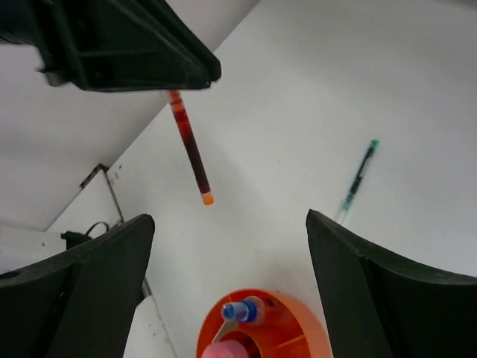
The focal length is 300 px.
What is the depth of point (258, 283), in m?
0.45
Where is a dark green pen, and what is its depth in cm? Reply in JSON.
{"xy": [341, 214], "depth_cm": 41.9}
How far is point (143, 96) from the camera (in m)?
0.74
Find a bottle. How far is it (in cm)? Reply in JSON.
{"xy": [256, 311], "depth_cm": 31.0}
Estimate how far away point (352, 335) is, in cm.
9.1
